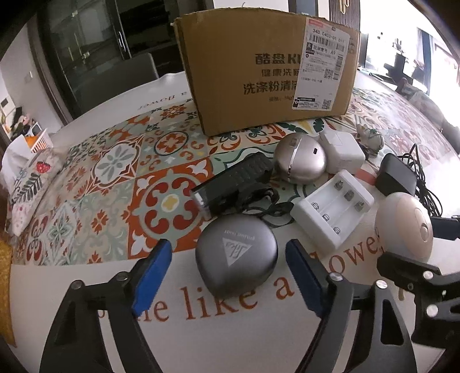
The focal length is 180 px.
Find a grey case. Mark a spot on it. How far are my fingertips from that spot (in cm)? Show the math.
Where the fingertips would meet: pixel (227, 241), depth ≈ 13.1 cm
Grey case: pixel (236, 255), depth ≈ 10.2 cm
Ahead = object depth - fingertip depth = 10.2 - 13.1 = -2.9 cm
Right of the fingertips ≈ 0.5 cm
Down from the fingertips ≈ 0.2 cm
Distance = √(ahead² + right² + down²) = √((-2.9)² + 0.5² + 0.2²) = 2.9 cm
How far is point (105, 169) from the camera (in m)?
0.216
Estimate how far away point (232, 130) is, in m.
0.216
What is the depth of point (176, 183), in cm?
17.9
